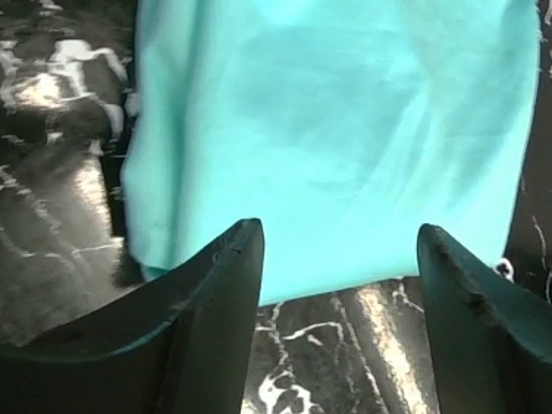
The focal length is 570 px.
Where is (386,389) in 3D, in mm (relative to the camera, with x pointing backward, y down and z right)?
(-364, 115, 70)

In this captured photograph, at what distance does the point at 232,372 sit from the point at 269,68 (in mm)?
147

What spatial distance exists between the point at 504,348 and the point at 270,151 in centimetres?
17.5

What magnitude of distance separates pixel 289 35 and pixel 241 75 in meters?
0.03

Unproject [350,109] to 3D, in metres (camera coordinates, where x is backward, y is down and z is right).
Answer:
(-0.259, -0.045, 0.034)

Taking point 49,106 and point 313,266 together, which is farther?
point 313,266

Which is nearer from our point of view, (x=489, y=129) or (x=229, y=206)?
(x=229, y=206)

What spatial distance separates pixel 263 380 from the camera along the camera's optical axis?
0.31m

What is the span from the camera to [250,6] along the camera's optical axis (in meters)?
0.22

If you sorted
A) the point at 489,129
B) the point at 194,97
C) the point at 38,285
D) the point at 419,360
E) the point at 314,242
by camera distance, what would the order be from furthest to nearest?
the point at 419,360 > the point at 489,129 > the point at 314,242 > the point at 38,285 > the point at 194,97

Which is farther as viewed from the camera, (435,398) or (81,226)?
(435,398)

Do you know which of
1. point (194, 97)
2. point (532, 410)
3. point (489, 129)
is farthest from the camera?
point (489, 129)

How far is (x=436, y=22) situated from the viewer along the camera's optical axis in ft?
0.94

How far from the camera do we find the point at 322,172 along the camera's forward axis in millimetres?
254

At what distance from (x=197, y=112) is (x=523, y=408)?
17.6 centimetres

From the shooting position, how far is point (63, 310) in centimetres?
24.6

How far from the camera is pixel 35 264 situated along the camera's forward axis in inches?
9.29

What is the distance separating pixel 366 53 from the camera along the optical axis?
262mm

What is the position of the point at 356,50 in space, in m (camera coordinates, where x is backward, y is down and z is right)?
(-0.259, -0.072, 0.037)

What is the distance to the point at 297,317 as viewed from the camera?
0.31m

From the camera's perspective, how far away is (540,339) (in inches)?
2.93

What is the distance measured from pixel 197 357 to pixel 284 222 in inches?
6.19

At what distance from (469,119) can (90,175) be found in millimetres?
196
